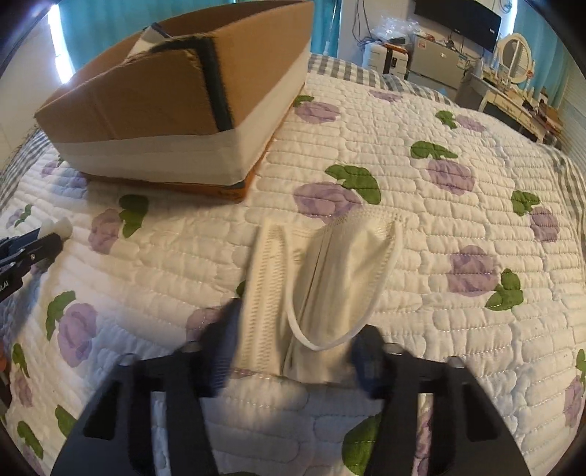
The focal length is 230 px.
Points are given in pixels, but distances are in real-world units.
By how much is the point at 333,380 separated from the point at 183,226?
0.429 feet

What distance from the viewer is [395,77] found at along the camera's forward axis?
0.877 feet

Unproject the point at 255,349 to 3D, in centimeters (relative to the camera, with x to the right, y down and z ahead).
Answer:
(-1.8, 4.9, 9.8)

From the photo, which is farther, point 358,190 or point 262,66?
point 358,190

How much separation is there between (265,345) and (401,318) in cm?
7.4

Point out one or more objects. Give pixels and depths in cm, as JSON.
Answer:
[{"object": "folded white face mask", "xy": [319, 289], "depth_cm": 10.2}]

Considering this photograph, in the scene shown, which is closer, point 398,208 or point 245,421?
point 245,421

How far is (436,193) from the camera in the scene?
0.483 ft

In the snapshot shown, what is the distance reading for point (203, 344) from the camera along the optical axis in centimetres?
7.8

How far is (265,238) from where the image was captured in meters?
0.122

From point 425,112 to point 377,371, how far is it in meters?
0.272

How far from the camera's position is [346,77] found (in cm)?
24.3

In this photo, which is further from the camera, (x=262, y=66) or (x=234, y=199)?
(x=234, y=199)

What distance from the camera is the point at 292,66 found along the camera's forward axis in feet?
0.422

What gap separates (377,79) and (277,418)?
1.286ft

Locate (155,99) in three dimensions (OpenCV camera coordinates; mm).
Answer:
(-61, -66, 71)

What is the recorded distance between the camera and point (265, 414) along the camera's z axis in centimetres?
8.6

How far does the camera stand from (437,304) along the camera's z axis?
111 mm
